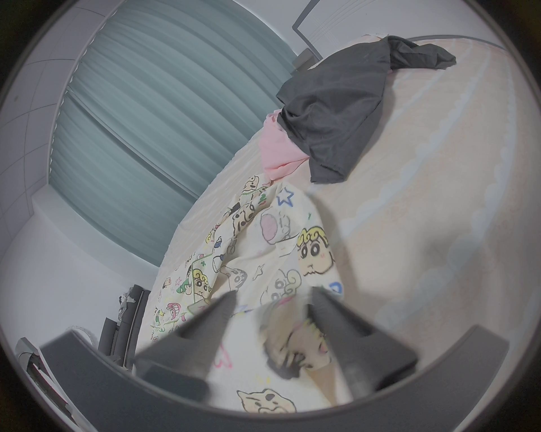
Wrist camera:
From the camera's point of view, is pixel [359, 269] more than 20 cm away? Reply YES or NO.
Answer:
NO
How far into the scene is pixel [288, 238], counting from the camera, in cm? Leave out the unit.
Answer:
15.4
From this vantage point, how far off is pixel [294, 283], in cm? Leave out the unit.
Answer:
12.0
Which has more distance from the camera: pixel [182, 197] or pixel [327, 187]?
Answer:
pixel [182, 197]
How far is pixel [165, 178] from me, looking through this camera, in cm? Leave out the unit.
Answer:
129.7
